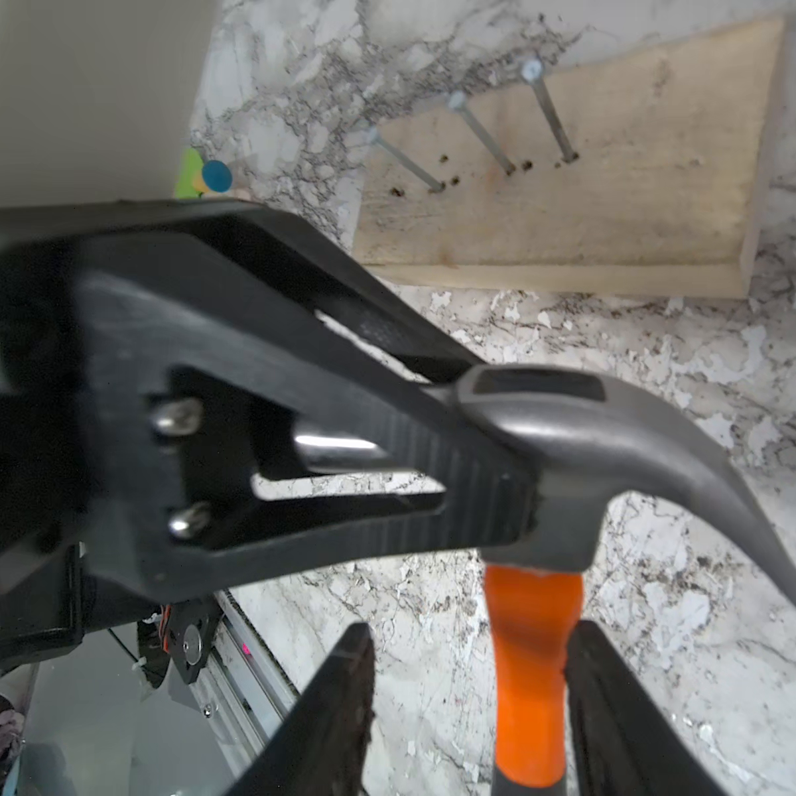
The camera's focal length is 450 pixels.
Prompt: How far in the gripper's pointing direction does the wooden block lie beyond the fingertips? Use millimeters. No need to be exact.
Response: 115

Prompt: How far left or right should I steer the arm to line up with the wooden block? Use millimeters. No need to be exact. Positive means left.
Response: -64

Prompt: My hand camera: how far up or down to the wooden block from my aim? Use millimeters. No need to be exact. Use signs: + is down.
Response: -68

